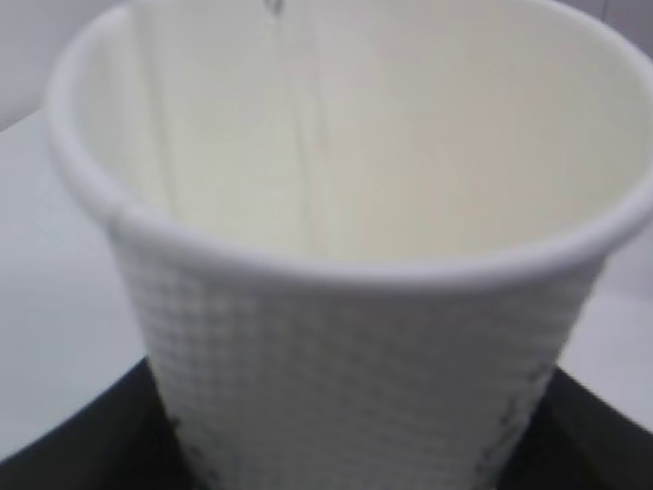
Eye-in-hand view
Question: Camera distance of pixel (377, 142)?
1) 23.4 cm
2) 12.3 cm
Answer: 2) 12.3 cm

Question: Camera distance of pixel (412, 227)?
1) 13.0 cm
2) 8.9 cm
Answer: 1) 13.0 cm

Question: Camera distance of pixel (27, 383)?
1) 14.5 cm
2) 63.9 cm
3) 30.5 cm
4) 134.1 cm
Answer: 3) 30.5 cm

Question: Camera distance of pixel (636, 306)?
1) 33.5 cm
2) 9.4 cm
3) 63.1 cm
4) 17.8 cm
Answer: 1) 33.5 cm

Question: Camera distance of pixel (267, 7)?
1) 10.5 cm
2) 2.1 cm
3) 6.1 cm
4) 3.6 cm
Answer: 1) 10.5 cm

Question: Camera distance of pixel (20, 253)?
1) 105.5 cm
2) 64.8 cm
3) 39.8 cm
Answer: 3) 39.8 cm

